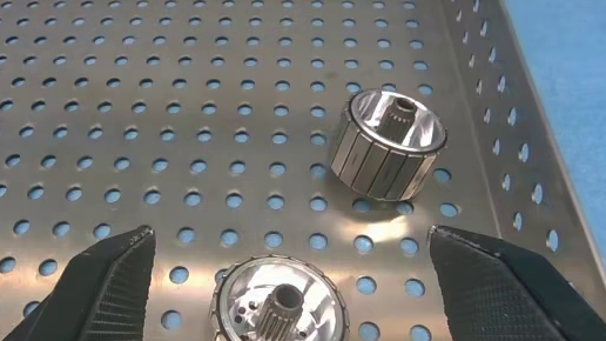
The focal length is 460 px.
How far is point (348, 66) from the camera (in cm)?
24.9
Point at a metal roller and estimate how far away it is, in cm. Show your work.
Position in the image: (390, 139)
Edges: (360, 193), (408, 98)
Apparent size = sqrt((408 - 360)^2 + (193 - 98)^2) = 106 px
True size ≈ 4.2 cm
Distance from the camera = focal length * true size / apparent size = 460 * 4.2 / 106 = 18.2 cm
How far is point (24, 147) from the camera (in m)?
0.221
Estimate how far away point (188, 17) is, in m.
0.276
